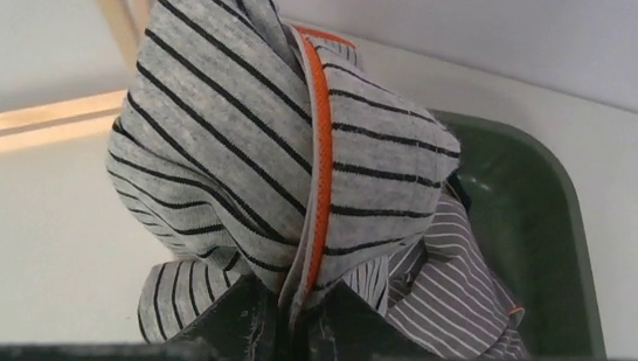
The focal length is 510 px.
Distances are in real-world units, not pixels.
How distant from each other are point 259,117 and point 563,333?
0.286m

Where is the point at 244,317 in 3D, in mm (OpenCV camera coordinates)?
(-13, 24, 87)

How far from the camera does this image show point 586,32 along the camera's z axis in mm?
386

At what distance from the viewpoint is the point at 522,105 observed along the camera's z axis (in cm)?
42.9

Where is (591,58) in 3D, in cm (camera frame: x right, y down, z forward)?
(21.6, -9.6, 40.8)

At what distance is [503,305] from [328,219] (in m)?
0.272

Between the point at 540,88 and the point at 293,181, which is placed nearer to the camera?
the point at 293,181

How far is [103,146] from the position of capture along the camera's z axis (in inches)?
15.03

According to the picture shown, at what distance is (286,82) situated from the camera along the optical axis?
0.099 meters

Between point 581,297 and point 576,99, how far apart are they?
0.200m

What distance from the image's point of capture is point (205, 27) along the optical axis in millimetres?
103

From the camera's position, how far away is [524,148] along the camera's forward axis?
1.141ft

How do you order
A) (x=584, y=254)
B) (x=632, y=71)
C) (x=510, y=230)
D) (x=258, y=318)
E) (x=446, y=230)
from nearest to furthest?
1. (x=258, y=318)
2. (x=446, y=230)
3. (x=584, y=254)
4. (x=510, y=230)
5. (x=632, y=71)

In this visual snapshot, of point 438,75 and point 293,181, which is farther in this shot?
point 438,75

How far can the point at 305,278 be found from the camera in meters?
0.093

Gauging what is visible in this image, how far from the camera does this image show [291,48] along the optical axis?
10.3 cm

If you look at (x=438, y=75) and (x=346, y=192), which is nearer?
(x=346, y=192)

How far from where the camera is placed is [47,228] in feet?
1.170

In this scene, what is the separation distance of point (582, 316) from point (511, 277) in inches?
2.63

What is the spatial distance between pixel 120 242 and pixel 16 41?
20.5 cm

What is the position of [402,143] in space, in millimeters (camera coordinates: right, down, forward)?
(17, -8, 103)

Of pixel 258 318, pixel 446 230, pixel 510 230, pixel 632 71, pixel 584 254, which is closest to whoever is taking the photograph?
pixel 258 318

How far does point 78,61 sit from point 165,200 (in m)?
0.361
